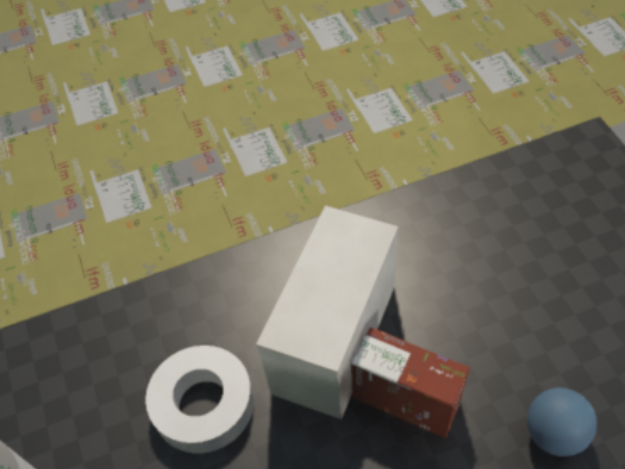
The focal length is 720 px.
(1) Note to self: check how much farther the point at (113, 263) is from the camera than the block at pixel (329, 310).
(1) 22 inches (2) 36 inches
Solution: 2
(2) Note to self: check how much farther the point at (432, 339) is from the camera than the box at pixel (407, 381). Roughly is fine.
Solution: 3 inches
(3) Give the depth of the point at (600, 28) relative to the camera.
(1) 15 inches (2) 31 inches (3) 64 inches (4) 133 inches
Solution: 3
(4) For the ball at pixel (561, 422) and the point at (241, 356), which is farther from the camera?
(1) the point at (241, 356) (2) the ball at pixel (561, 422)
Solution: 1
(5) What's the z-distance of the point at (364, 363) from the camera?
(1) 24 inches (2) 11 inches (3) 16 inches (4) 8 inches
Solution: 3
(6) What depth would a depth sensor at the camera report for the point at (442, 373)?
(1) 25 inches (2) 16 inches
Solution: 2
